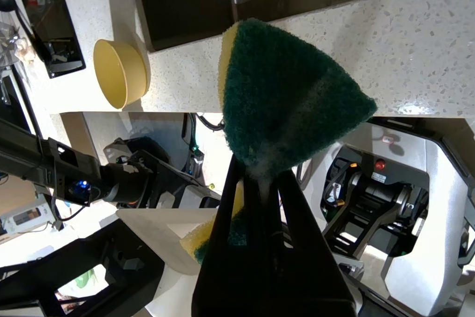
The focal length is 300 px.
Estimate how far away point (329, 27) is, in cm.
27.4
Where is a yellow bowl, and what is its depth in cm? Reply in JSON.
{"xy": [111, 72], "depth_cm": 55.9}
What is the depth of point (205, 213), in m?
0.449
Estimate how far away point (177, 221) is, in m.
0.384
